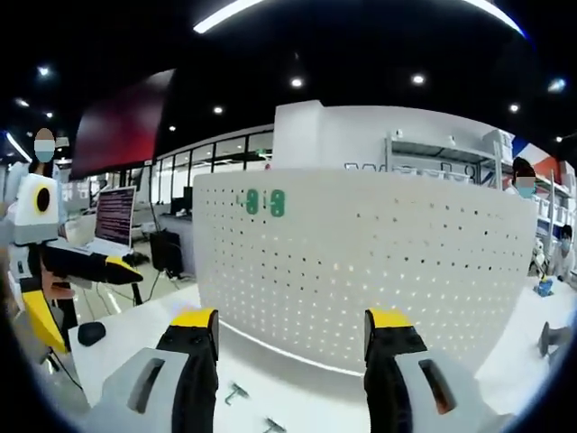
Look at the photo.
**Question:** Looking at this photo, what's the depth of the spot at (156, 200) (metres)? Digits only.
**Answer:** 4.73

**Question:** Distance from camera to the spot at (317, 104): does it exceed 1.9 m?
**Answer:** yes

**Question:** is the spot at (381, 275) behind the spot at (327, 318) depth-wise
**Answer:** no

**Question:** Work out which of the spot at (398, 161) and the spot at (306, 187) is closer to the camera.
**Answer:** spot at (306, 187)

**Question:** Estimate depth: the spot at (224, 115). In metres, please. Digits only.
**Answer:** 3.46

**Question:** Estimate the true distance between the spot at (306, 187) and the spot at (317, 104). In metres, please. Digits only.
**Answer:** 2.75

